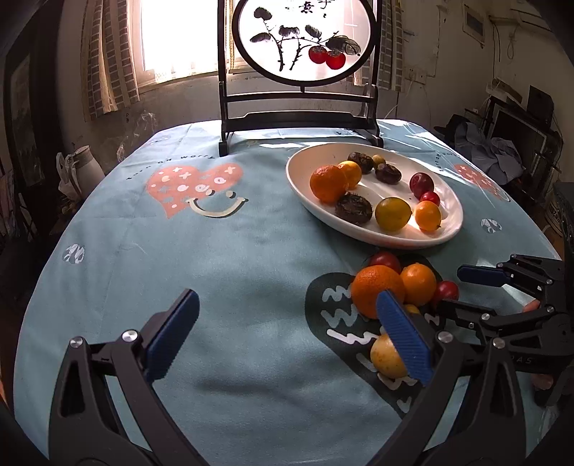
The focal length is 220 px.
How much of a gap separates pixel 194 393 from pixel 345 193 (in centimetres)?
25.2

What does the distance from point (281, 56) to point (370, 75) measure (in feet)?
0.70

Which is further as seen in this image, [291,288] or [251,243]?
[251,243]

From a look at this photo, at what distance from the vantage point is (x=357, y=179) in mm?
283

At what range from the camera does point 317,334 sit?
15.6 cm

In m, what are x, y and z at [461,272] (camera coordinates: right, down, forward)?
(0.175, 0.045, 0.166)

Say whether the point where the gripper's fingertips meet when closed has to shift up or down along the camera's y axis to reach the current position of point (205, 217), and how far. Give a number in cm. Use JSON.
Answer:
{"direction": "up", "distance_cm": 4.7}

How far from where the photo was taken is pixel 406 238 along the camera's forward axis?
0.22 m

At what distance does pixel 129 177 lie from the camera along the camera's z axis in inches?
12.33

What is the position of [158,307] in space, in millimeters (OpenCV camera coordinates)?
(-113, 71, 161)

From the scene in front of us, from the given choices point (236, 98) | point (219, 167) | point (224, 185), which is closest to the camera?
point (224, 185)

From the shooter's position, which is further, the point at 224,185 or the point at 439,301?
the point at 224,185

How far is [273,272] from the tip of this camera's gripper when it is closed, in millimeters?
68

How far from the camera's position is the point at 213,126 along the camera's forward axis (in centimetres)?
54.9

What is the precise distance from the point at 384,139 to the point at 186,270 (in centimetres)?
52.4

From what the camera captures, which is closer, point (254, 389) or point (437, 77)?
point (254, 389)

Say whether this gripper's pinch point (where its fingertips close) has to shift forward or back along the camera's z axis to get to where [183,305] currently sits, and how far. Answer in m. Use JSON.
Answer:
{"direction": "back", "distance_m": 0.038}

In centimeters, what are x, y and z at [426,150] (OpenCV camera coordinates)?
(34.0, -18.8, 43.8)

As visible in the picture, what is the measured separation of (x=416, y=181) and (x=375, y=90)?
0.28 metres

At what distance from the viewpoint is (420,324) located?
0.07 meters

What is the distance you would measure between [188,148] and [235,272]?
35.4 centimetres

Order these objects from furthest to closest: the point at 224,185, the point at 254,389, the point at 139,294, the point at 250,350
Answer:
the point at 224,185, the point at 139,294, the point at 250,350, the point at 254,389

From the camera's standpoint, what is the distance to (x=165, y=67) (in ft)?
2.37

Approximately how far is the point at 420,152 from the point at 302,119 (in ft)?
0.94

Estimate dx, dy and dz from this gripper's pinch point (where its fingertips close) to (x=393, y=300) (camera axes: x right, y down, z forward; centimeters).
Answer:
(5.3, 0.2, -3.3)

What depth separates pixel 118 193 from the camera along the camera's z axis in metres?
0.27

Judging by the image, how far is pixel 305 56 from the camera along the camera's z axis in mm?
359
